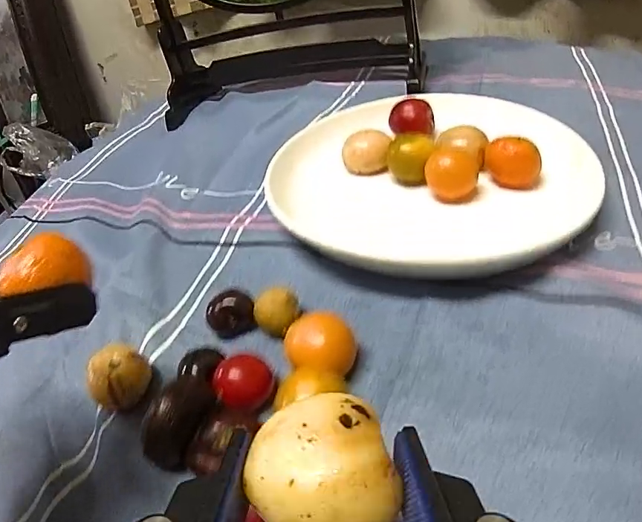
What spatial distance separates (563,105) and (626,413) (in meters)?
0.358

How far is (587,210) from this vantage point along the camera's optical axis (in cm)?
25.1

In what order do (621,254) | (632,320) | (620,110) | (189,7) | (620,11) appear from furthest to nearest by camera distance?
(189,7) → (620,11) → (620,110) → (621,254) → (632,320)

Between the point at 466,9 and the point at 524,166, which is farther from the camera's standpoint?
the point at 466,9

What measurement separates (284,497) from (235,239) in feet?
0.909

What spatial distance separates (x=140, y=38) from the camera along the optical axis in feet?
4.531

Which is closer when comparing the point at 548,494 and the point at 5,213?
the point at 548,494

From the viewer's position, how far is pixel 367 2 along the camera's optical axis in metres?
1.080

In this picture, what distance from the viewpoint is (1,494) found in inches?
8.00

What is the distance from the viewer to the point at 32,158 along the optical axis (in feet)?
3.849

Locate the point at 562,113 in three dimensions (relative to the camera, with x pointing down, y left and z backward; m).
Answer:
(-0.158, -0.243, -0.404)

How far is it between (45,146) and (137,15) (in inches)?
19.77

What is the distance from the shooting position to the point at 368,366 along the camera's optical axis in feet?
0.768

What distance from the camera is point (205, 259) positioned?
34.2 cm

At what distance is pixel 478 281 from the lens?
10.34 inches

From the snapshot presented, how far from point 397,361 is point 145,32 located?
155.2cm

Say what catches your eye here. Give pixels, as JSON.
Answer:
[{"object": "white plate", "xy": [407, 249]}]

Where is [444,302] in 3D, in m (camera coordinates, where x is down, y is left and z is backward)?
(0.023, -0.071, -0.257)
